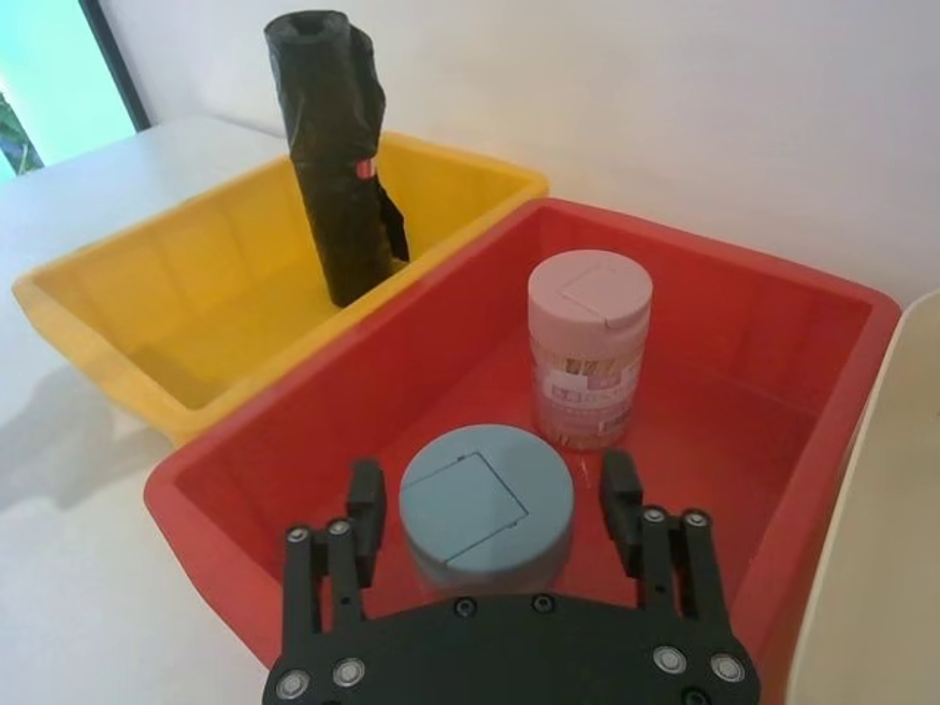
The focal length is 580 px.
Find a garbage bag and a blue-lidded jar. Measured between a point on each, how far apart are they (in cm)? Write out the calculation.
Garbage bag: at (335, 163), depth: about 30.0 cm
Blue-lidded jar: at (485, 507), depth: about 15.7 cm
Offset in the image plane: about 15.9 cm
Depth offset = 30.0 - 15.7 = 14.3 cm
Straight-line distance = sqrt(offset in the image plane^2 + depth offset^2) = sqrt(15.9^2 + 14.3^2) = 21.4 cm
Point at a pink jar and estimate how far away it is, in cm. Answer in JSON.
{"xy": [588, 345], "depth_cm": 22.2}
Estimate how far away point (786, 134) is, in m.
0.308
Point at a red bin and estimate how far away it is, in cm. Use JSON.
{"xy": [735, 309], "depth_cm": 26.6}
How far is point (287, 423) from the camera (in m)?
0.221
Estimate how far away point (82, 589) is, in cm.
24.3
